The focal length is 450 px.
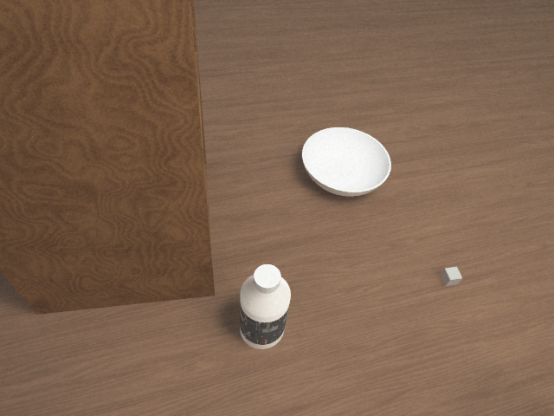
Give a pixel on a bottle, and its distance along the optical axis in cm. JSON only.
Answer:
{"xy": [264, 308], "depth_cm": 51.1}

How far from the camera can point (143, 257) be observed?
53.5 centimetres

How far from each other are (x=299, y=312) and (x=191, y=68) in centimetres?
38.9

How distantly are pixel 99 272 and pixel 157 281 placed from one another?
0.230ft

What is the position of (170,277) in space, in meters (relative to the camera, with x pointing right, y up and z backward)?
(-0.134, -0.089, -0.580)

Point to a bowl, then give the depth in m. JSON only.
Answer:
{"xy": [345, 161], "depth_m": 0.811}

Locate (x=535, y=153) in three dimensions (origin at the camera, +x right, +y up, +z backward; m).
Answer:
(0.517, 0.108, -0.869)

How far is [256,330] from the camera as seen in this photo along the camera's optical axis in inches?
21.53

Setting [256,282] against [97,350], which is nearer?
[256,282]

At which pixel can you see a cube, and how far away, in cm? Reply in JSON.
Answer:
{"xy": [451, 276], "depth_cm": 65.5}

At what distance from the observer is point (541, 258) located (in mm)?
711

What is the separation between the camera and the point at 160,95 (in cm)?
36.1

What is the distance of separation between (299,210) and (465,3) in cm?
91.2

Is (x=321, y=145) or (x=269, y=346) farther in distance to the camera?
(x=321, y=145)

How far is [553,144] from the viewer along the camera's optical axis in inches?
35.09

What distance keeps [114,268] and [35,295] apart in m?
0.109

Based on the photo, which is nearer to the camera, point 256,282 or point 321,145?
point 256,282

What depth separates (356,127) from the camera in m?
0.877

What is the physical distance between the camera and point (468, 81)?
3.304ft

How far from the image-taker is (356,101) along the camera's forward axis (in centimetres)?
92.8
